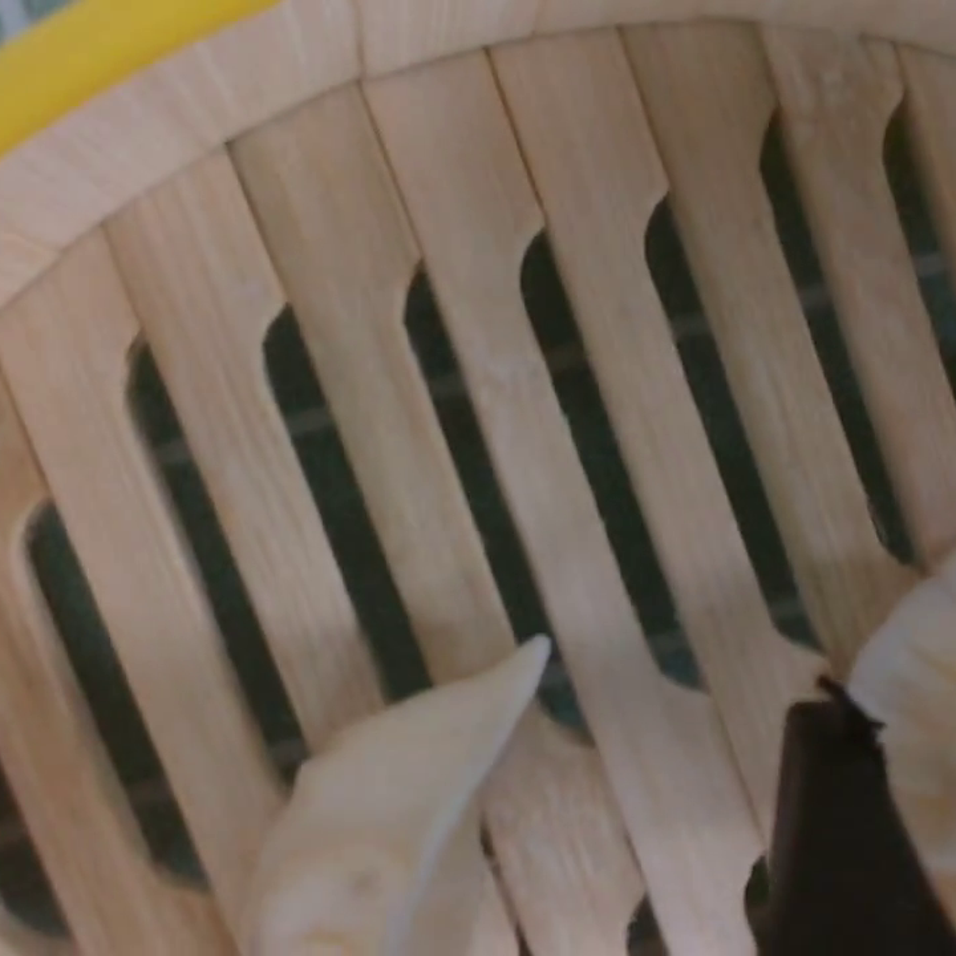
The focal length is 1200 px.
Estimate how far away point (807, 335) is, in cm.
13.5
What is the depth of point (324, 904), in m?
0.11
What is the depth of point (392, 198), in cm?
12.6
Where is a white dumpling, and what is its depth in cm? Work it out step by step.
Position in the image: (368, 878)
Endpoints: (300, 770), (478, 818)
Size in the image = √((478 − 300)² + (818 − 770)²) = 184 px
True size ≈ 1.9 cm
Depth = focal length × true size / size in the image = 1200 × 1.9 / 184 = 12.4 cm
